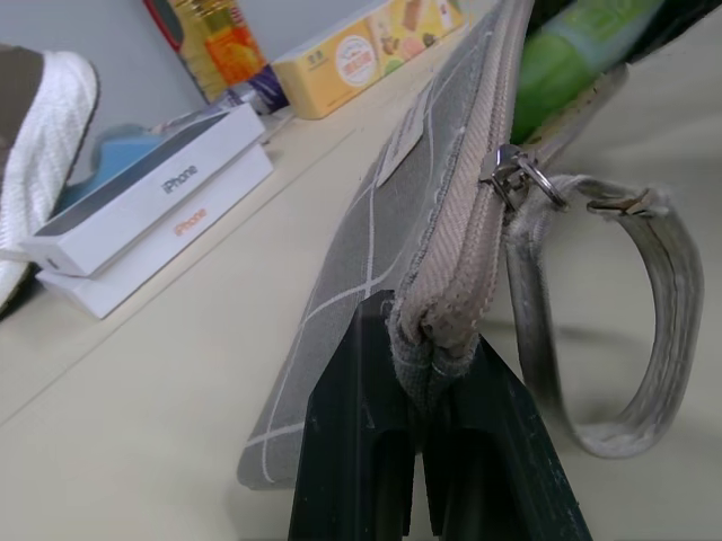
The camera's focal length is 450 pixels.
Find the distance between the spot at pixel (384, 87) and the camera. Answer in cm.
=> It's roughly 42.9 cm from the lens.
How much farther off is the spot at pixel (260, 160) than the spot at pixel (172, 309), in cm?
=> Close to 10.3 cm.
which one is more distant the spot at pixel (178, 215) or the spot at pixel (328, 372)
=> I'd go with the spot at pixel (178, 215).
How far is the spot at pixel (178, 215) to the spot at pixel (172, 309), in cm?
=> The distance is about 8.8 cm.
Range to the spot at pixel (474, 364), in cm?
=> It's about 6.6 cm away.
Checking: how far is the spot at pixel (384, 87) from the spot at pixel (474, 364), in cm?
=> The distance is about 41.0 cm.
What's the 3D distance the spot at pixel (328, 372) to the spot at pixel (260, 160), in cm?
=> I'd say 32.3 cm.
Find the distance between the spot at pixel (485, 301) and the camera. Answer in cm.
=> I'd say 6.2 cm.
